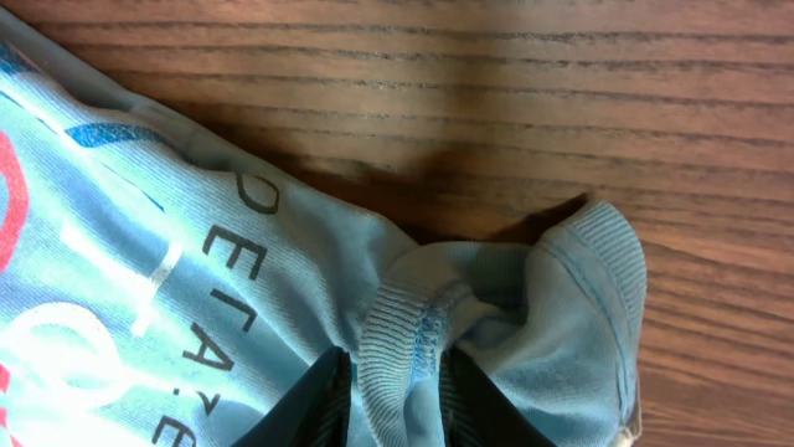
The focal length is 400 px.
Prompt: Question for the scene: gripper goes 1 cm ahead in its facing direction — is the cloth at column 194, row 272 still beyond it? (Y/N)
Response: Y

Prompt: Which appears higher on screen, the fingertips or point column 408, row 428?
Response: the fingertips

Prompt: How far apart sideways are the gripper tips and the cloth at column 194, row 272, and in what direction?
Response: 5.8 cm left

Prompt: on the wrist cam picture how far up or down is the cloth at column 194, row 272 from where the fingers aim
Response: 0.9 cm up

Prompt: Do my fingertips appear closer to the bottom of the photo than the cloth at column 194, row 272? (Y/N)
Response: Y

